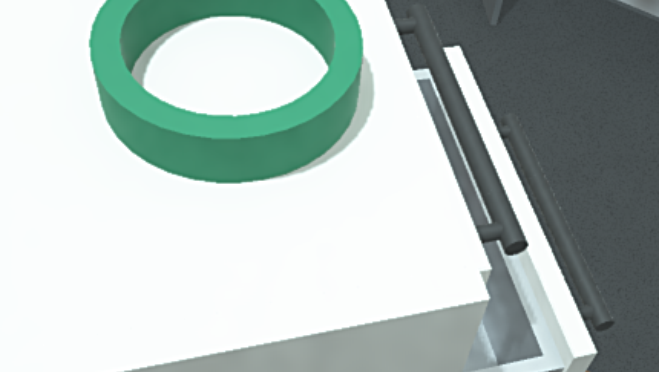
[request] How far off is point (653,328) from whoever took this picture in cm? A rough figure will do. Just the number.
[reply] 144
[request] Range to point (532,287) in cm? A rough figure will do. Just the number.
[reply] 44
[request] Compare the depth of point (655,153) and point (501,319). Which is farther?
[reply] point (655,153)
